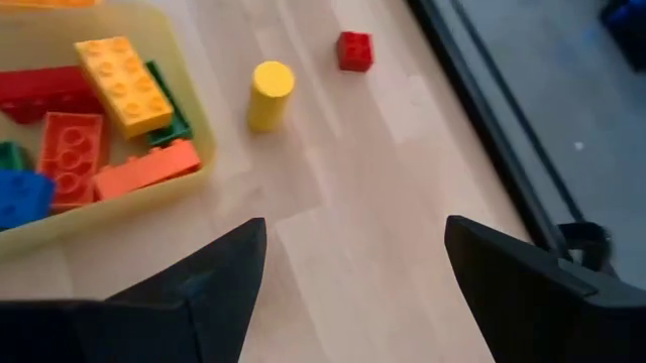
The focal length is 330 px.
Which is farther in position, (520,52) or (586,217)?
(520,52)

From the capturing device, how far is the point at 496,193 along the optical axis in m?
0.34

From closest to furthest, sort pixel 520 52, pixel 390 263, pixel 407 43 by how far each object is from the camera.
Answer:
pixel 390 263 → pixel 407 43 → pixel 520 52

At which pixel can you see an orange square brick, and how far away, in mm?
[70,157], 214 mm

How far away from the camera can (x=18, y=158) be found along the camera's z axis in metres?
0.20

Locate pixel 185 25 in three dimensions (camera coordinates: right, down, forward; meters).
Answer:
(-0.123, -0.141, 0.292)

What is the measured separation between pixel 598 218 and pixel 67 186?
2088mm

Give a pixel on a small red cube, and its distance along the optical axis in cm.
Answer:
(354, 50), 31.5 cm

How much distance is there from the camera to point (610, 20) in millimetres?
2048

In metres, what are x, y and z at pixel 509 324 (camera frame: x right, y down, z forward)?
(0.044, 0.033, 0.076)

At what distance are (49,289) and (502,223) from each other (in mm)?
381

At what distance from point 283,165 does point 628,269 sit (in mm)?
2041

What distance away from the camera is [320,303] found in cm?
25.8

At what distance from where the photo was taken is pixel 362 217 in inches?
11.37

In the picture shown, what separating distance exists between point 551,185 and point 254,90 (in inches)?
70.28

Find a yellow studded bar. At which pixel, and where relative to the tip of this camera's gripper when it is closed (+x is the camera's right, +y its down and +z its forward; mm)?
(122, 83), offset (-140, -83, 101)

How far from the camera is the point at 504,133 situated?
0.34m

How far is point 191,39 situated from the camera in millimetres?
290

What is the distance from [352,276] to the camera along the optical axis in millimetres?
271

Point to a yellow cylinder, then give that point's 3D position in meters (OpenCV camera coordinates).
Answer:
(270,95), at (-0.036, -0.061, 0.229)

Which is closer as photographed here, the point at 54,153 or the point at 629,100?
the point at 54,153
